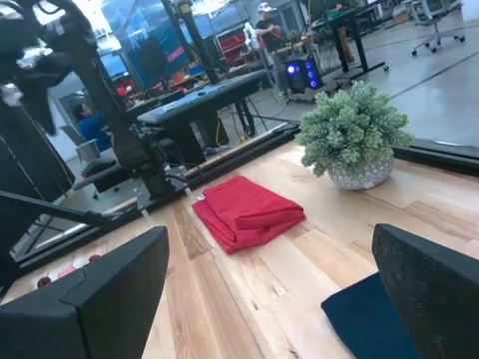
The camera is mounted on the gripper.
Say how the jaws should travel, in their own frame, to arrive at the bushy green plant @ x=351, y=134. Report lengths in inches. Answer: Right: 5.0 inches; down: 1.2 inches; forward: 11.8 inches
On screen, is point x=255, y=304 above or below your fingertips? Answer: Below
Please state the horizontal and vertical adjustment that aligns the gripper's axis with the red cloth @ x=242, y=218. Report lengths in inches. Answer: Left: 0.3 inches; down: 6.2 inches
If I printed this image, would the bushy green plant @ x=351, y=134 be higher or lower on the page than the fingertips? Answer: Higher
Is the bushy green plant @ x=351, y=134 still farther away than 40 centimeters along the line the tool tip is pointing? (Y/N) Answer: N
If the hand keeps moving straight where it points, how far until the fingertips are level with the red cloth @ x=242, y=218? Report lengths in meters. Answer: 0.319 meters
